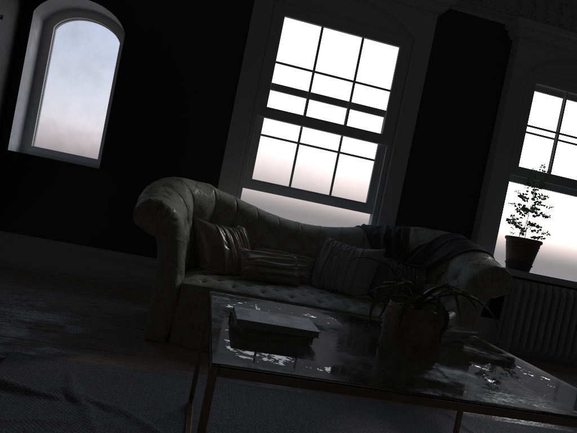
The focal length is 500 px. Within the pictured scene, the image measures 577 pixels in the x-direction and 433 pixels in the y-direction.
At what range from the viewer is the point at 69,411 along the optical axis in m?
2.12

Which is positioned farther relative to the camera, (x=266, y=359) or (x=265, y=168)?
(x=265, y=168)

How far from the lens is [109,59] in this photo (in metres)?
5.06

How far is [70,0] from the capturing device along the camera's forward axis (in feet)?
15.5

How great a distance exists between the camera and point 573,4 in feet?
17.6

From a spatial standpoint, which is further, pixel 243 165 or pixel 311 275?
pixel 243 165

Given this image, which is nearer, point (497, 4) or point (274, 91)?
point (274, 91)

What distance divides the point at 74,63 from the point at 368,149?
3.10m

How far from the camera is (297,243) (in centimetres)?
442

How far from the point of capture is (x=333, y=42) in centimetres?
499

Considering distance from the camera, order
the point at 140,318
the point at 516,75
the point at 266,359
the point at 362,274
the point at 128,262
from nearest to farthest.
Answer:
1. the point at 266,359
2. the point at 140,318
3. the point at 362,274
4. the point at 128,262
5. the point at 516,75

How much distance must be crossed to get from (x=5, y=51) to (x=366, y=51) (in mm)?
3360

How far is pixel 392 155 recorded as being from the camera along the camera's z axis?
16.7ft

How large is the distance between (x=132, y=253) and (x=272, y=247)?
148 cm

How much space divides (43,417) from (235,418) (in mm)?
836

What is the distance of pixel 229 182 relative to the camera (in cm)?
485

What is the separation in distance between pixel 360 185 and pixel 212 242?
1.95 m

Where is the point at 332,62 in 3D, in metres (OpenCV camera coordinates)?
(0.44, -1.64, 5.00)

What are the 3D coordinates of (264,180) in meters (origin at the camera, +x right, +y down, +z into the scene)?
(-0.24, -0.46, 5.01)

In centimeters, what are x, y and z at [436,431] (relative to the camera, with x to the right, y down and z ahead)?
(81, 112, 274)

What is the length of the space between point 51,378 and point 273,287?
66.7 inches

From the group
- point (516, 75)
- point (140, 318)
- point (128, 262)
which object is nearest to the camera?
point (140, 318)

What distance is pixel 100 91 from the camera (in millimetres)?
5069
